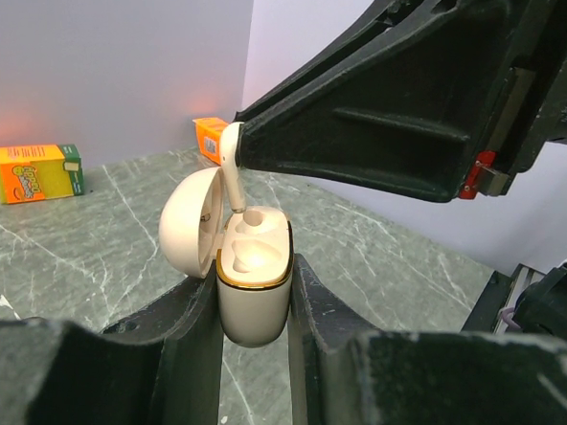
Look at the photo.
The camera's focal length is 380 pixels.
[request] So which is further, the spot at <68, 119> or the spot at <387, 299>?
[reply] The spot at <68, 119> is deeper.
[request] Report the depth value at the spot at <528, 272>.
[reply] Close to 660 mm.
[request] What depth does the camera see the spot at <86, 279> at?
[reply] 478 mm or so.
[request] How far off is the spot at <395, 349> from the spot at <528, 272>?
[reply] That's roughly 761 mm.
